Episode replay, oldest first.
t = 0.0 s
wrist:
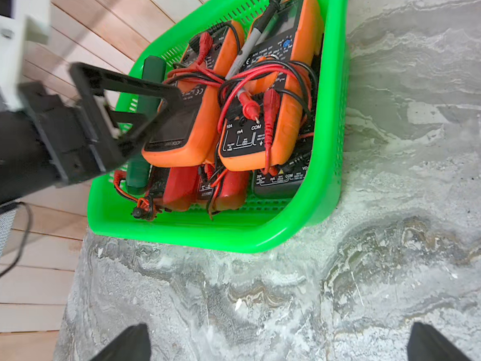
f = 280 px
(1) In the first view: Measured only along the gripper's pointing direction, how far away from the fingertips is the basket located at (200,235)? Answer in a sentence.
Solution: The axial distance from the jaws to the basket located at (200,235) is 12.0 cm.
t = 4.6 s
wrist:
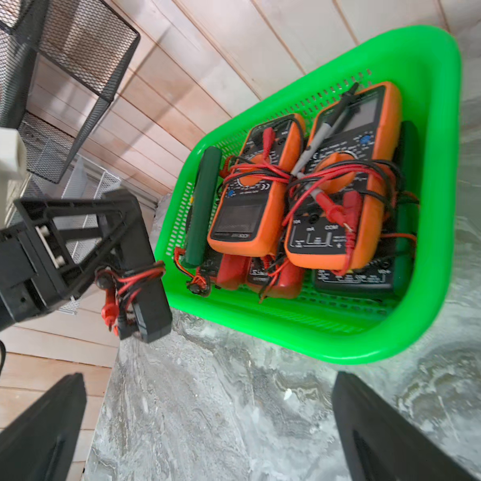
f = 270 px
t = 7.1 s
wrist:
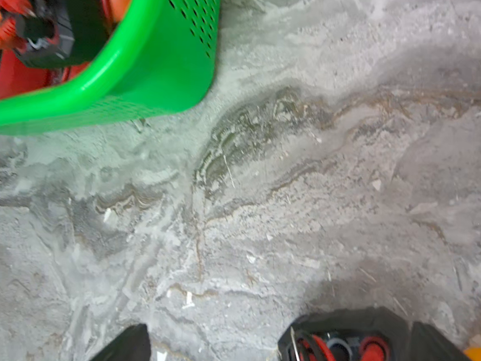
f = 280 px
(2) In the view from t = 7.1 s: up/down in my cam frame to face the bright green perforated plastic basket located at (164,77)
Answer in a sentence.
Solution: To face the bright green perforated plastic basket located at (164,77) head-on, the arm should shift in its camera frame up.
